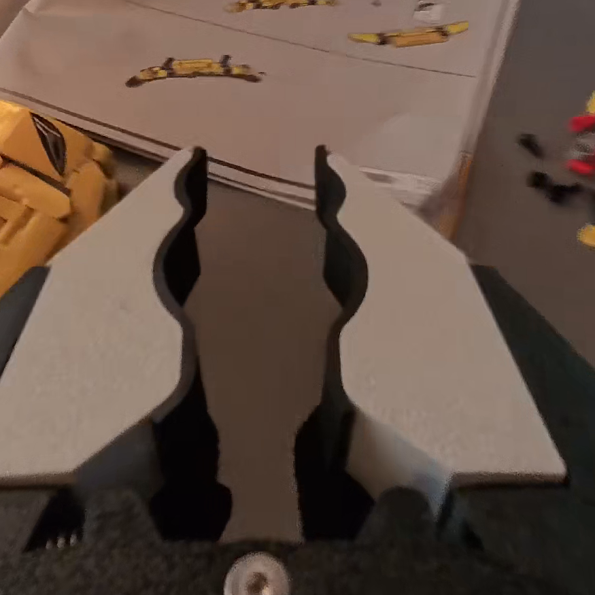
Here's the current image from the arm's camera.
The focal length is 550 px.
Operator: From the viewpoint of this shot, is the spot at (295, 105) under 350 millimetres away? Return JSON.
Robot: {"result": true}
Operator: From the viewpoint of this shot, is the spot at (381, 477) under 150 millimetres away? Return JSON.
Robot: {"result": true}
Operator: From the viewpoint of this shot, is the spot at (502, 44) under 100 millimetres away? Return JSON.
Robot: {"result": false}
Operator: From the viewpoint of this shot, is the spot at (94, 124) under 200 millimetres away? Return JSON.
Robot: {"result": false}
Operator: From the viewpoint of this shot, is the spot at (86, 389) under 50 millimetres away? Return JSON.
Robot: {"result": false}
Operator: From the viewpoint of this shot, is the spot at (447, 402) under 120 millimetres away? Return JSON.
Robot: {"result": true}
